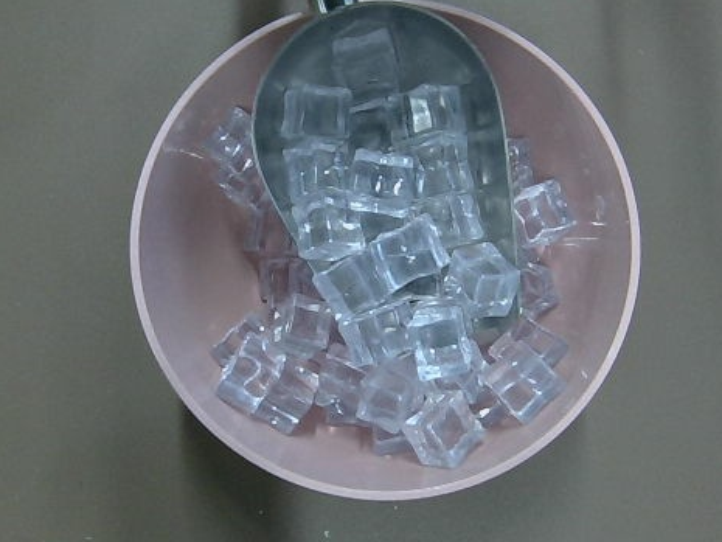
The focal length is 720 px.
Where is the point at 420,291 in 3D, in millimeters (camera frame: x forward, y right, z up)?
(293, 24, -8)

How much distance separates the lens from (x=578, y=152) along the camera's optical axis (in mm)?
315

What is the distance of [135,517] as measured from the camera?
0.357 m

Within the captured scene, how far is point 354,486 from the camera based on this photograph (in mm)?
271

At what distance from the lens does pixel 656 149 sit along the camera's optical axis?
1.288 ft

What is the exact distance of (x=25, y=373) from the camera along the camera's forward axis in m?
0.368

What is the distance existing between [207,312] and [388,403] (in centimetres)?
9.4

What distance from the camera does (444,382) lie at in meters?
0.289

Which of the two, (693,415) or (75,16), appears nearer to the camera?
(693,415)

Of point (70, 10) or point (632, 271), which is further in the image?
point (70, 10)

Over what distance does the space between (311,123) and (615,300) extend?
14.3 cm

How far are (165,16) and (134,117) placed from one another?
59 millimetres

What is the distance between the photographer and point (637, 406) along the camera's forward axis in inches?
14.63

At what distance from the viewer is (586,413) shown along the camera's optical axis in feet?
1.216

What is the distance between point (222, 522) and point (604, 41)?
328 mm

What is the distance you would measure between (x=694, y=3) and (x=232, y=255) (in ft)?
0.946

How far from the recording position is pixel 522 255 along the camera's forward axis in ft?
1.096

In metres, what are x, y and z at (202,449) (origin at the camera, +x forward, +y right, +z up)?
(0.364, -0.081, -0.092)

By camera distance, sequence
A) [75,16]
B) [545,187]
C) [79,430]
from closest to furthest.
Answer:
[545,187] < [79,430] < [75,16]

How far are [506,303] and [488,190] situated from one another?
0.048m

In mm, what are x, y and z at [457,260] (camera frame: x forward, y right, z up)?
(292, 39, 4)

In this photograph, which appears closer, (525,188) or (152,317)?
(152,317)

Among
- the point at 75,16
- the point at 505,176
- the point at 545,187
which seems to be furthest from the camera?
the point at 75,16
